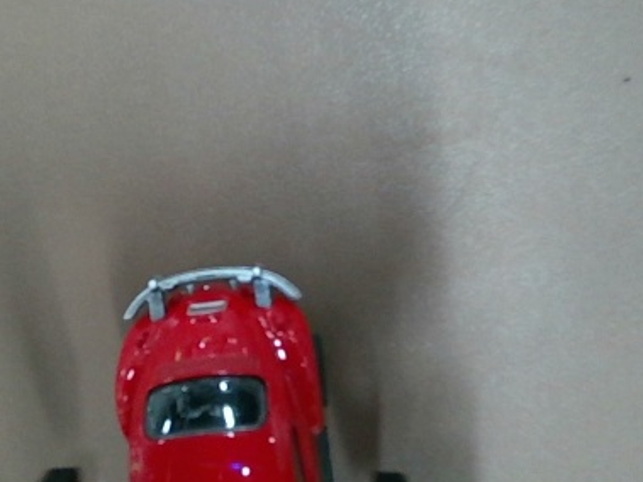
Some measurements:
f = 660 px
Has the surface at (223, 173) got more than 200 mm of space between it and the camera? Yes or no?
no

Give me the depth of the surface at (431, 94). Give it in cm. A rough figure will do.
roughly 15 cm

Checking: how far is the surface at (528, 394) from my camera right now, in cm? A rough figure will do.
roughly 16 cm

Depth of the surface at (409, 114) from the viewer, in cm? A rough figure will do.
roughly 15 cm

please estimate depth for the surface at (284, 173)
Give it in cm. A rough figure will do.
roughly 15 cm

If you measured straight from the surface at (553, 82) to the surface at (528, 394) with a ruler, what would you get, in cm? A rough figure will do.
roughly 7 cm

